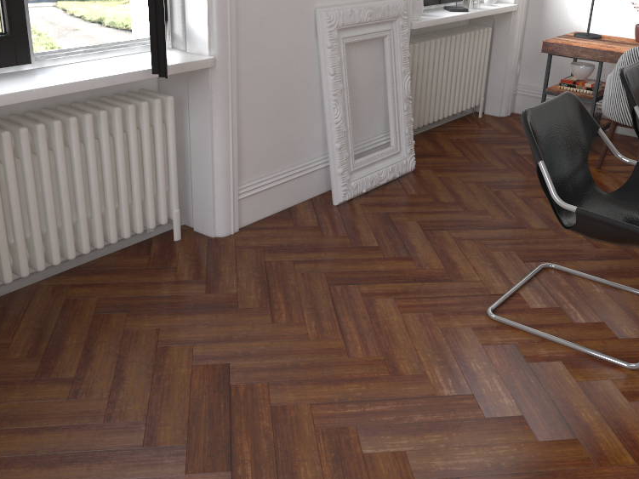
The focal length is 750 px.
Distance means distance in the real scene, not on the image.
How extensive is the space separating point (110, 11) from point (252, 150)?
3.77 metres

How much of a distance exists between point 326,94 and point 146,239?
1214mm

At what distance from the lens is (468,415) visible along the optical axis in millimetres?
2538

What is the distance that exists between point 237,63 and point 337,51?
2.22 feet

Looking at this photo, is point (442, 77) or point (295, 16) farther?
point (442, 77)

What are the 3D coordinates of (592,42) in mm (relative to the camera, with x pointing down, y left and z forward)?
(-1390, -1923, 5212)

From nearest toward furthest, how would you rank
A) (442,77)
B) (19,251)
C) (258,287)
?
1. (19,251)
2. (258,287)
3. (442,77)

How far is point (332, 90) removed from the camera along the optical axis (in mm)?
4030

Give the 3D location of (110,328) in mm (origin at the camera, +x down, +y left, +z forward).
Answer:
(348, 815, 2986)

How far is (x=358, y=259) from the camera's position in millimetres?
3621

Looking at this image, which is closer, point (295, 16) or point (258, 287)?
point (258, 287)

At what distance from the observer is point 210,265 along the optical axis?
3.51 m

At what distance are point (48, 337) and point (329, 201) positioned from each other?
186 cm

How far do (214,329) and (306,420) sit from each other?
67 centimetres

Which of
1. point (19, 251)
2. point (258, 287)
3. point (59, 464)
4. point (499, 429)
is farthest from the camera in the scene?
point (258, 287)

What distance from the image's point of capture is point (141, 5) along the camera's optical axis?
3.62 meters

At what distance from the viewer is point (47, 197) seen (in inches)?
122

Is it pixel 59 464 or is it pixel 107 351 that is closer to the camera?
pixel 59 464

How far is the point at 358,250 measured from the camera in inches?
146

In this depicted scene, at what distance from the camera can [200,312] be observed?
312 centimetres

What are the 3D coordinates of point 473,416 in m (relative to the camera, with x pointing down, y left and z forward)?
(0.59, -0.52, 2.53)

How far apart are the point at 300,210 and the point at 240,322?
1.23 m

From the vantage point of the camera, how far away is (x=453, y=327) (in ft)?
10.0
